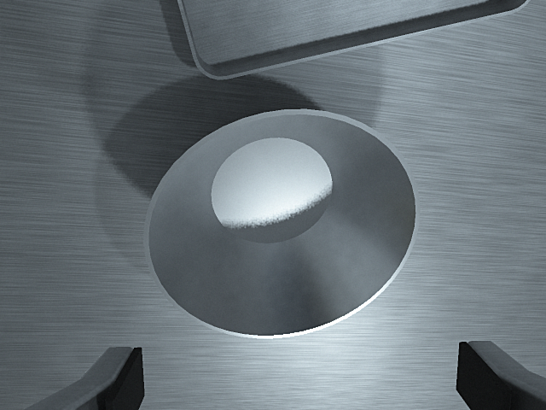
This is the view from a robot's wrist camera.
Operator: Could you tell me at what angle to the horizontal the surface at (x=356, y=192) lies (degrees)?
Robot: Roughly 55°
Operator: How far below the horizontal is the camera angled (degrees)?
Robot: Roughly 56°
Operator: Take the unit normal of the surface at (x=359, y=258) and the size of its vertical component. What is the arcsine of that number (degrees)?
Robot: Roughly 34°
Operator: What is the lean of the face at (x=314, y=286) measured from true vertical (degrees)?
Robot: Roughly 34°
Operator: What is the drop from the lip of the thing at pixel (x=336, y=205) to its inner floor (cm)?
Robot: Roughly 6.2 cm
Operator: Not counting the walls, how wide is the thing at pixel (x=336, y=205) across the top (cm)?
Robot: Roughly 17.7 cm
